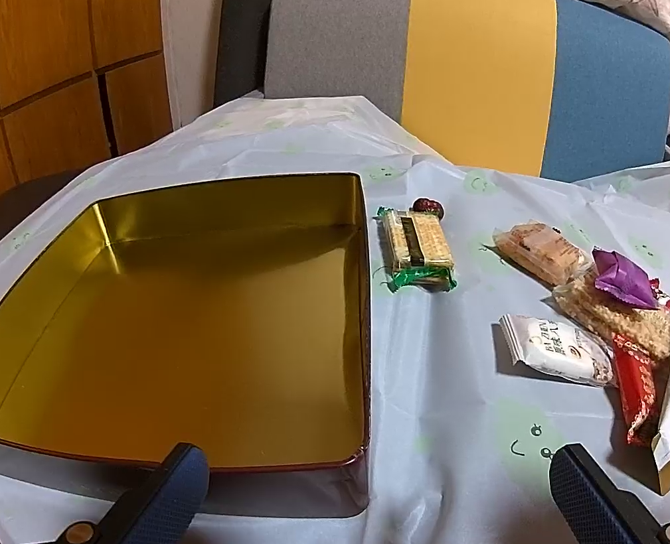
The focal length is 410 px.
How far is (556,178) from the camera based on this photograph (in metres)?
0.951

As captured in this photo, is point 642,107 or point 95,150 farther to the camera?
point 95,150

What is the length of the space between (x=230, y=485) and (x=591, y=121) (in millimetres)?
1120

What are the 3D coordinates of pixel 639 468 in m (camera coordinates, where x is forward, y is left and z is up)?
(0.163, -0.172, -0.107)

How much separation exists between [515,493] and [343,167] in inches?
16.76

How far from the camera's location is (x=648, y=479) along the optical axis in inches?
6.13

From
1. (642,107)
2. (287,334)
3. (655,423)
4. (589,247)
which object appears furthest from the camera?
(642,107)

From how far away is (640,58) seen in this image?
760 mm

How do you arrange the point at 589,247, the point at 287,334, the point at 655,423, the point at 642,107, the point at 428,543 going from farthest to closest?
the point at 642,107 → the point at 589,247 → the point at 287,334 → the point at 655,423 → the point at 428,543

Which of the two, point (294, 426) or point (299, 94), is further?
point (299, 94)

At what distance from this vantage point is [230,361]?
250 millimetres

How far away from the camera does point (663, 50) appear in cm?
73.1

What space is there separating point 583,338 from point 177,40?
1554 millimetres

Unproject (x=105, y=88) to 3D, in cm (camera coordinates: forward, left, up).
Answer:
(101.4, 70.5, 57.7)

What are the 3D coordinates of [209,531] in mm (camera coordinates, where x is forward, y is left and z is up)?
(157, 63, -119)

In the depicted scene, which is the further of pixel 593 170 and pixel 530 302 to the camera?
pixel 593 170

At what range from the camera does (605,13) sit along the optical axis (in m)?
0.748

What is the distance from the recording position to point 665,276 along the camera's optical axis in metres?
0.325

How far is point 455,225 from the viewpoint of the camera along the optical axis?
0.377 meters

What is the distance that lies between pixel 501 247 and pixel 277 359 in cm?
21.1

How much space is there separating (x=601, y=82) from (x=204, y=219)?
3.351 ft

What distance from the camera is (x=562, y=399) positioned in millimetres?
210

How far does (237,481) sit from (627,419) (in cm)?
21.5
